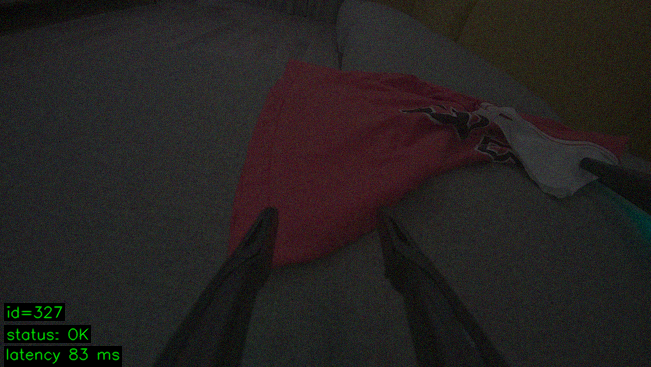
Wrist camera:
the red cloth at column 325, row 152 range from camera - 19.2 centimetres
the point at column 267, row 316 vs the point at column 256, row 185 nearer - the point at column 267, row 316
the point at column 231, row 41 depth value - 168.0 centimetres
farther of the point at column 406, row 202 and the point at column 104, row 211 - the point at column 406, row 202
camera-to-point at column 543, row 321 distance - 14.0 centimetres
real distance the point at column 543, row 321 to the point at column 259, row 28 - 262.6 centimetres
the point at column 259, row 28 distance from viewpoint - 214.7 centimetres
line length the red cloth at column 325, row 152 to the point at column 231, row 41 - 192.2 centimetres
